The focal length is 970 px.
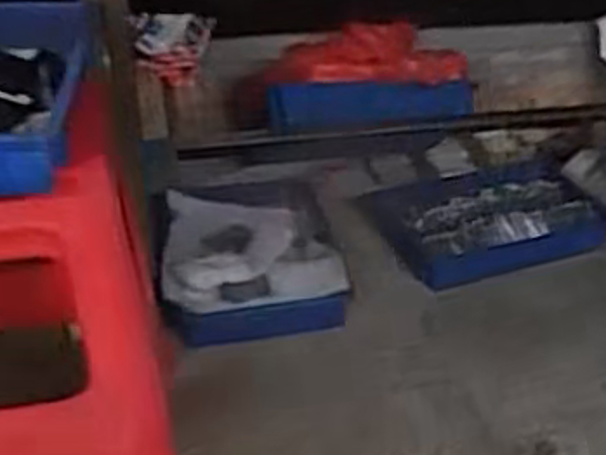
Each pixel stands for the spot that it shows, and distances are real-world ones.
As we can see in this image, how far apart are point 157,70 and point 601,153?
1032 mm

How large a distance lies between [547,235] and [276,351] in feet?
1.732

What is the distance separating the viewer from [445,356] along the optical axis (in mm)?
1549

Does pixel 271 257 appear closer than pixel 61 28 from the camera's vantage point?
No

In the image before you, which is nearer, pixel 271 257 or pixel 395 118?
pixel 271 257

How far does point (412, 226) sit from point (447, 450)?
492 millimetres

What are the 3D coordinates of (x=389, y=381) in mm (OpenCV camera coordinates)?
(131, 227, 1438)

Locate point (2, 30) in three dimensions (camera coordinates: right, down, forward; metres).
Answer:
(-0.359, -0.243, 1.281)

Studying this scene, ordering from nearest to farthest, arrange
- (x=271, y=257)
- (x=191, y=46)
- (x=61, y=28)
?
1. (x=61, y=28)
2. (x=191, y=46)
3. (x=271, y=257)

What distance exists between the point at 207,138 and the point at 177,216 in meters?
0.194

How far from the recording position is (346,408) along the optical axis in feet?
4.616

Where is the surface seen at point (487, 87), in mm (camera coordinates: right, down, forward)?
(382, -290, 1977)

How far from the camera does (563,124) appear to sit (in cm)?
201.4

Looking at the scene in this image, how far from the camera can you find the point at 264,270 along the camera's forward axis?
157.5 centimetres

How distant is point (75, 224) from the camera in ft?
3.653

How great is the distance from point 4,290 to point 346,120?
2.105 ft

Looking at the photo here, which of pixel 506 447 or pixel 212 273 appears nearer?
pixel 506 447

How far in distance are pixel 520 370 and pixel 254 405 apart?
0.412m

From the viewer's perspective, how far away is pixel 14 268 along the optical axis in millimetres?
1424

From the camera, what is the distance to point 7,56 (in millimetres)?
1233

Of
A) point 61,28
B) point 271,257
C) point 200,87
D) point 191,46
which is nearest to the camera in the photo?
point 61,28

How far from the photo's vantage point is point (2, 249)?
3.582 ft

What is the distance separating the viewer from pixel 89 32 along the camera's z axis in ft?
4.368
